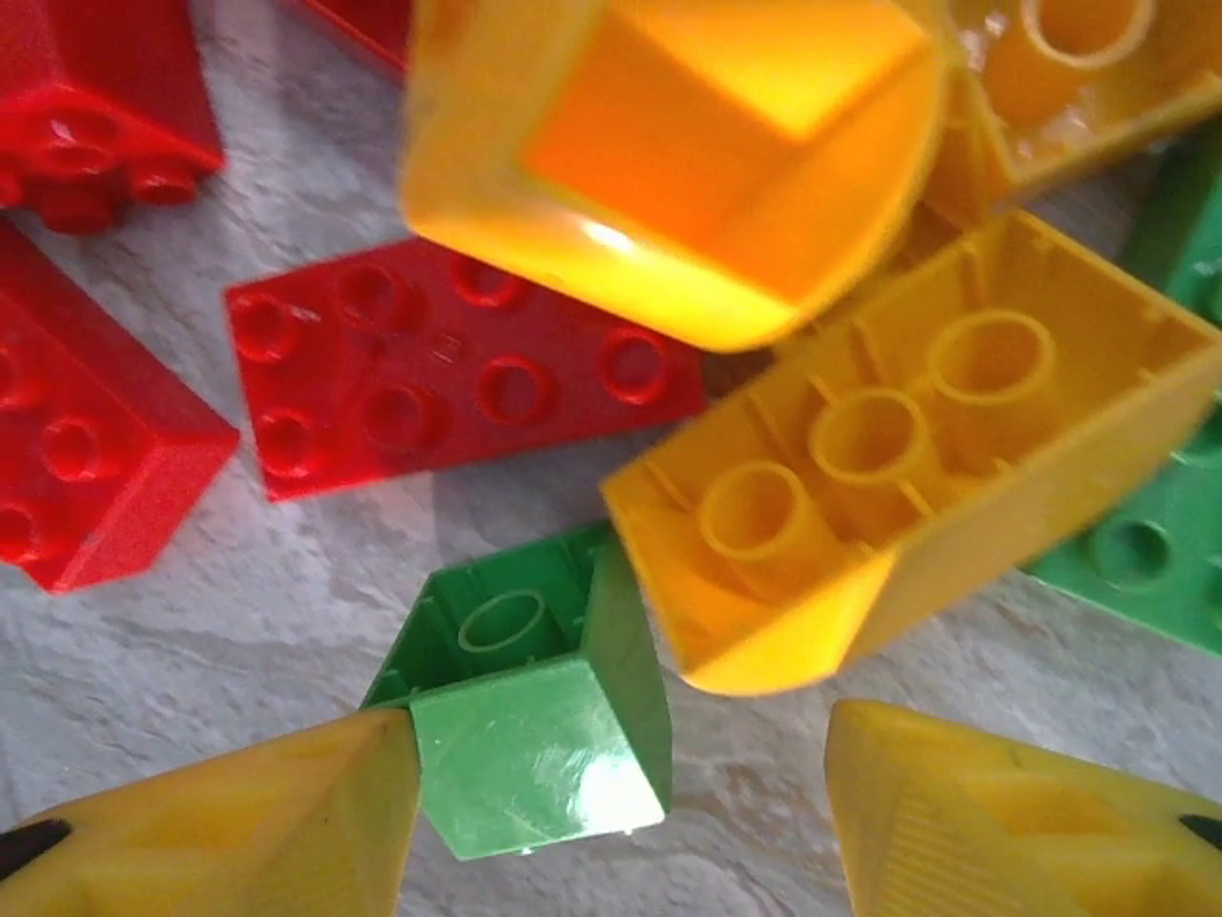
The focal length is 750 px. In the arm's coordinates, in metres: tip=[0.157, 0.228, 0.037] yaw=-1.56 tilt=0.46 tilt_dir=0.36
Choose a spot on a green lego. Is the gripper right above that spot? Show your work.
Green lego: pixel (524, 669)
Spot straight below the gripper: (622, 741)
Error right in the picture ≈ -0.010 m
Error up in the picture ≈ 0.011 m
Picture right, in the arm's axes = (cos(yaw), sin(yaw)) = (cos(-1.56), sin(-1.56)) = (0.011, -1.000)
Picture up, in the arm's axes = (-sin(yaw), cos(yaw)) = (1.000, 0.011)
Move = error right × picture right + error up × picture up = -0.010 × (0.011, -1.000) + 0.011 × (1.000, 0.011) = (0.011, 0.010) m
Goal = tip + move = (0.157, 0.228) + (0.011, 0.010) = (0.168, 0.238) m
Length of the move = √(0.011² + 0.010²) = 0.015 m
Lined up (within 0.02 m)? 0.015 < 0.02, so yes
